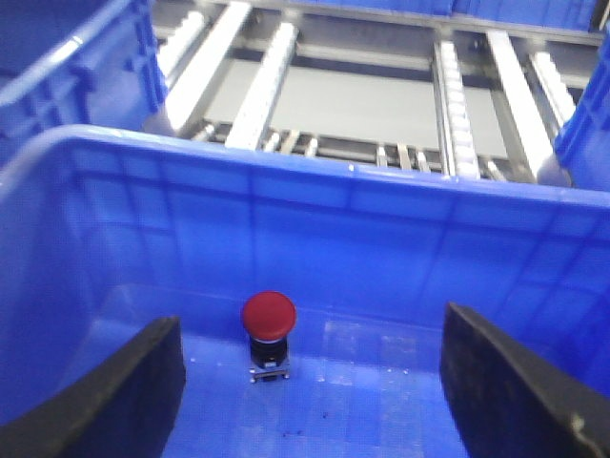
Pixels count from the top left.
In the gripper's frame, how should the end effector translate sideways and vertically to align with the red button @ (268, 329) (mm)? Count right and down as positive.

(-27, 114)

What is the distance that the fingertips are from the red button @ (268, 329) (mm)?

213

